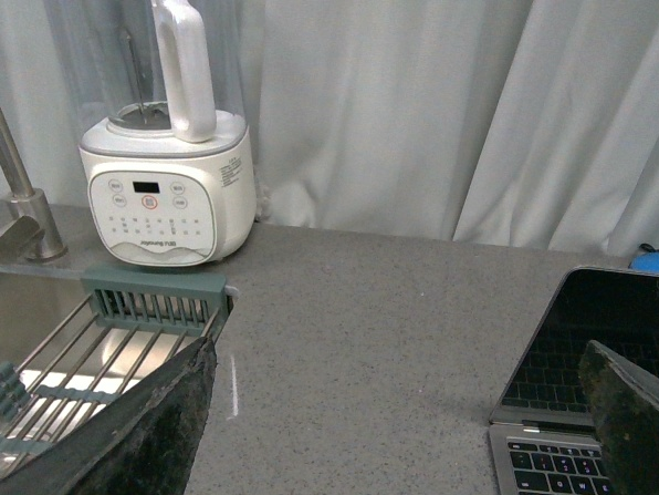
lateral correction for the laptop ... right
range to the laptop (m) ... 0.30
